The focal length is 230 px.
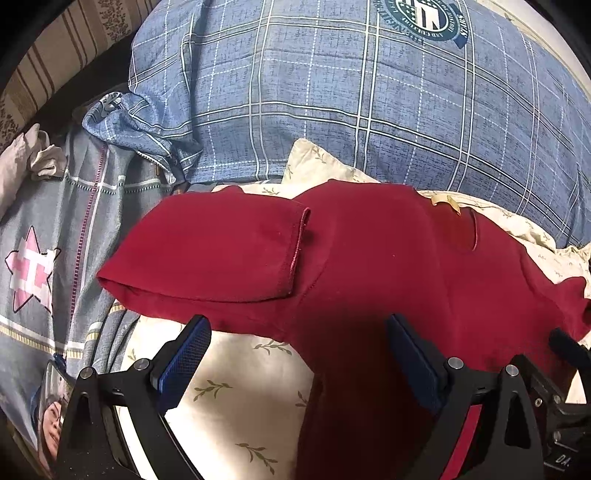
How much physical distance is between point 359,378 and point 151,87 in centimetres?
45.6

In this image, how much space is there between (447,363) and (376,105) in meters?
0.292

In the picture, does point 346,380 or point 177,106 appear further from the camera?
point 177,106

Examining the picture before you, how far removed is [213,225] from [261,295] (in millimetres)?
70

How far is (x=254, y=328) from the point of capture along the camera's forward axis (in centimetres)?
13.3

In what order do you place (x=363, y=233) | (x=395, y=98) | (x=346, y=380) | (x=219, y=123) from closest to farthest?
(x=346, y=380)
(x=363, y=233)
(x=395, y=98)
(x=219, y=123)

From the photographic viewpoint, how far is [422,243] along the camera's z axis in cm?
17.7

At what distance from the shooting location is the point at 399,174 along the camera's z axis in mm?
278

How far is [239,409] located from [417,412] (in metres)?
0.103

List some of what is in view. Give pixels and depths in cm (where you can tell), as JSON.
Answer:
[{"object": "pink star", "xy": [31, 268]}, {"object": "sleeve", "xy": [221, 254], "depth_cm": 15.0}]

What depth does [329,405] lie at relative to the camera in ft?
0.319

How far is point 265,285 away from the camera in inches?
5.29

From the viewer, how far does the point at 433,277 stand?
0.499 feet

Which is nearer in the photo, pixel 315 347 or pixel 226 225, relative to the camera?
pixel 315 347

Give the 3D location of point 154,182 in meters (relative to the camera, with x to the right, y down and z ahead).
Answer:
(-0.198, -0.096, 0.259)

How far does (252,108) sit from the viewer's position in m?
0.261

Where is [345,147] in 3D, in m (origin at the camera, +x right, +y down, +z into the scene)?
(0.062, -0.138, 0.272)

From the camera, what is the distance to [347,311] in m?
0.135
